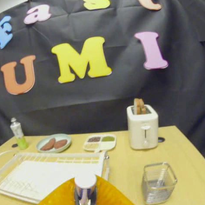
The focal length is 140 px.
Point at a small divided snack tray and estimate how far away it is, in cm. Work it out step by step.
Pixel: (100, 142)
Opposite edges: (84, 144), (115, 141)
Apparent size = √((115 - 84)² + (144 - 141)²) = 31 px
Actual size ≈ 15.9 cm
Depth = focal length × actual size / apparent size = 140 × 15.9 / 31 = 71.8 cm
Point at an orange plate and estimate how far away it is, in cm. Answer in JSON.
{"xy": [113, 201], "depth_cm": 8.7}
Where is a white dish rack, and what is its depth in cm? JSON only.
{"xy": [29, 176], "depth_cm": 47.6}
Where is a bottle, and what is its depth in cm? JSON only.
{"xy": [18, 133], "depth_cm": 71.4}
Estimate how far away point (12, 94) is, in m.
0.926
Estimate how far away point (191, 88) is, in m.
0.725
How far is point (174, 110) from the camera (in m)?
0.814
